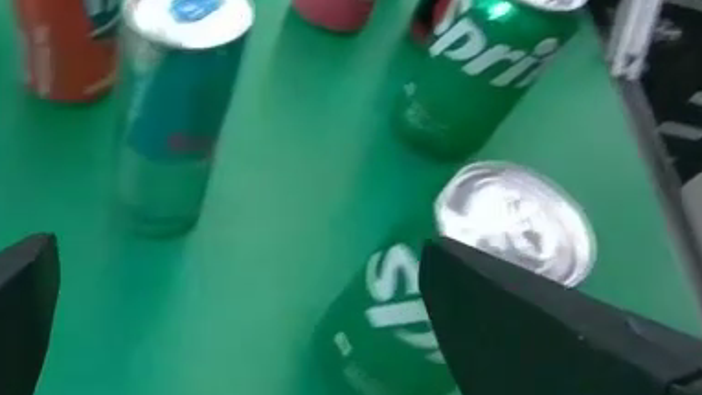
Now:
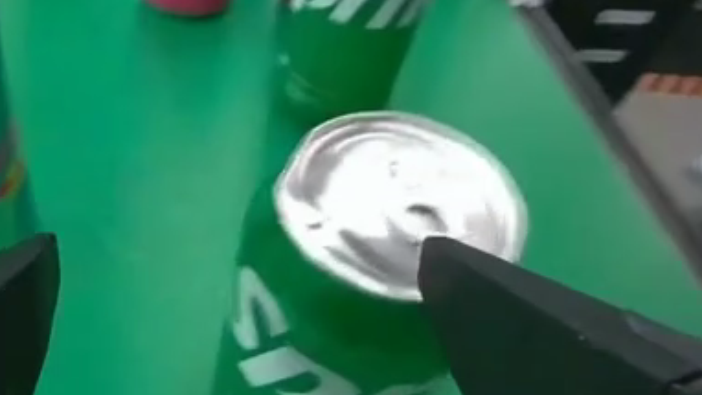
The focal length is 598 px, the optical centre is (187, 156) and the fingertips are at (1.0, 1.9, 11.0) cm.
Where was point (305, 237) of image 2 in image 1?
[453, 237]
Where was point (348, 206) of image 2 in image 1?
[484, 223]
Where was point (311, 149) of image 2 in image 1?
[459, 180]
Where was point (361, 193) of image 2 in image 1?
[492, 216]
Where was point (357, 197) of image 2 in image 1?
[490, 218]
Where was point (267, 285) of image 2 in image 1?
[414, 259]
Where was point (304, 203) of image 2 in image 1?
[457, 215]
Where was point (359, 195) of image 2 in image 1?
[491, 217]
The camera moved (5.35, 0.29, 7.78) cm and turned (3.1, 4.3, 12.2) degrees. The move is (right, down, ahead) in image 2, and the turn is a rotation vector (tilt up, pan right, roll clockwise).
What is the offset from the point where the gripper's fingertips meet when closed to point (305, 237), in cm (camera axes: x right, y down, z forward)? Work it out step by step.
In image 1: (453, 237)
Lens distortion: small
Corrected for the turn = (453, 237) rotated by (-3.1, -4.3, -12.2) degrees = (417, 215)
Shift in x = 417 − 305 = 112 px
Pixels from centre = 417 − 187 = 230 px
Depth = (focal length × move right − pixels from centre × move ahead) / shift = (598 × 5.35 − 230 × 7.78) / 112 = (3199.3 − 1789.4) / 112 = 1409.9 / 112 = 12.6 cm
Right of the camera = (x − centre x) × depth / focal length = (305 − 187) × 12.6 / 598 = 2.5 cm
Down from the camera = (y − centre y) × depth / focal length = (237 − 156) × 12.6 / 598 = 1.7 cm
Offset = (right, down, depth) − fingertips = (2.5, 1.7, 12.6) − (1.0, 1.9, 11.0) = (1.5, -0.2, 1.6) cm
If I closed now, would that point be between the fingertips? no
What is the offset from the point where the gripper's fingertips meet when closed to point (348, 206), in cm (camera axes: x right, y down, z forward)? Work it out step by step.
In image 1: (484, 223)
Lens distortion: small
Corrected for the turn = (484, 223) rotated by (-3.1, -4.3, -12.2) degrees = (442, 195)
Shift in x = 442 − 348 = 94 px
Pixels from centre = 442 − 187 = 255 px
Depth = (focal length × move right − pixels from centre × move ahead) / shift = (598 × 5.35 − 255 × 7.78) / 94 = (3199.3 − 1983.9) / 94 = 1215.4 / 94 = 12.9 cm
Right of the camera = (x − centre x) × depth / focal length = (348 − 187) × 12.9 / 598 = 3.5 cm
Down from the camera = (y − centre y) × depth / focal length = (206 − 156) × 12.9 / 598 = 1.1 cm
Offset = (right, down, depth) − fingertips = (3.5, 1.1, 12.9) − (1.0, 1.9, 11.0) = (2.5, -0.8, 1.9) cm
If I closed now, would that point be between the fingertips? no
